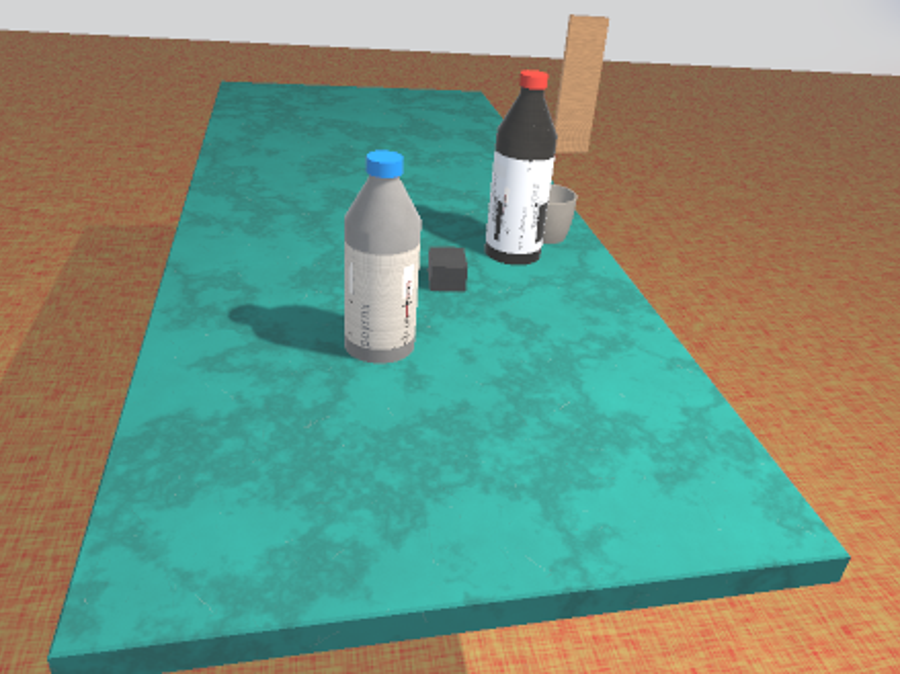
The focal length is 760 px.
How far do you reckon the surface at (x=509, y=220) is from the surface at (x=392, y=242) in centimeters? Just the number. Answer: 25.6
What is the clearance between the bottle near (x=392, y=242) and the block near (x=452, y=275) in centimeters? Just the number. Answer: 8.4
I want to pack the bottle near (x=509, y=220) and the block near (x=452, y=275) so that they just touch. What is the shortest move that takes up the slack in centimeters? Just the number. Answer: 5.2
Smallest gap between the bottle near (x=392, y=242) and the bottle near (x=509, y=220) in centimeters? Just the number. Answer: 19.3
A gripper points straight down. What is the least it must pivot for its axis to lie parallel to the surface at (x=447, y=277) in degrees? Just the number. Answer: 2
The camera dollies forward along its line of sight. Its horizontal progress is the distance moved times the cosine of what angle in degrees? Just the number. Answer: 32
